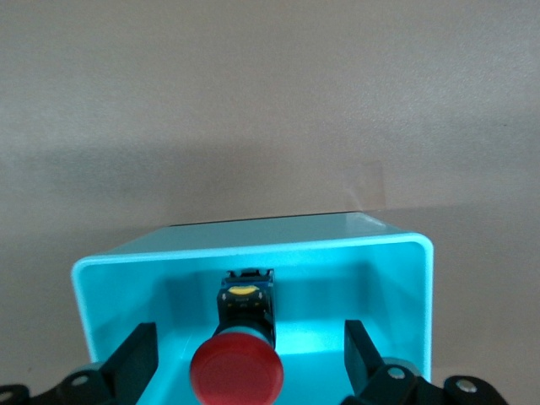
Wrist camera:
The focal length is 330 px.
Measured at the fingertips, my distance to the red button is 4 cm.
